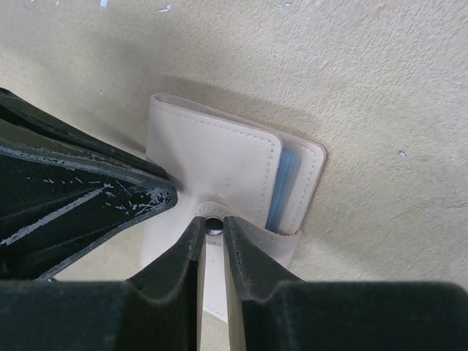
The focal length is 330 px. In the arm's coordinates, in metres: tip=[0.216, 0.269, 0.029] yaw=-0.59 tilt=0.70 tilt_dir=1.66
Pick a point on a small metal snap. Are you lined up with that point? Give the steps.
Small metal snap: at (214, 224)
Going straight down, the gripper lands at: (235, 204)
Error right in the picture ≈ 0.000 m
Error up in the picture ≈ -0.001 m
Picture right, in the arm's axes = (cos(yaw), sin(yaw)) = (cos(-0.59), sin(-0.59)) = (0.831, -0.556)
Picture up, in the arm's axes = (-sin(yaw), cos(yaw)) = (0.556, 0.831)
Move = error right * picture right + error up * picture up = 0.000 * (0.831, -0.556) + (-0.001) * (0.556, 0.831) = (-0.001, -0.001) m
Target = tip + move = (0.216, 0.269) + (-0.001, -0.001) = (0.215, 0.268) m
Length of the move = sqrt((-0.001)^2 + (-0.001)^2) = 0.001 m
Lined up (within 0.02 m)? 0.001 < 0.02, so yes
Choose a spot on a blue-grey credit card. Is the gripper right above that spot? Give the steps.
Blue-grey credit card: at (288, 163)
Going straight down, the gripper lands at: (235, 204)
Error right in the picture ≈ 0.027 m
Error up in the picture ≈ 0.028 m
Picture right, in the arm's axes = (cos(yaw), sin(yaw)) = (cos(-0.59), sin(-0.59)) = (0.831, -0.556)
Picture up, in the arm's axes = (-sin(yaw), cos(yaw)) = (0.556, 0.831)
Move = error right * picture right + error up * picture up = 0.027 * (0.831, -0.556) + 0.028 * (0.556, 0.831) = (0.038, 0.008) m
Target = tip + move = (0.216, 0.269) + (0.038, 0.008) = (0.254, 0.277) m
Length of the move = sqrt(0.038^2 + 0.008^2) = 0.039 m
Lined up (within 0.02 m)? 0.039 >= 0.02, so no
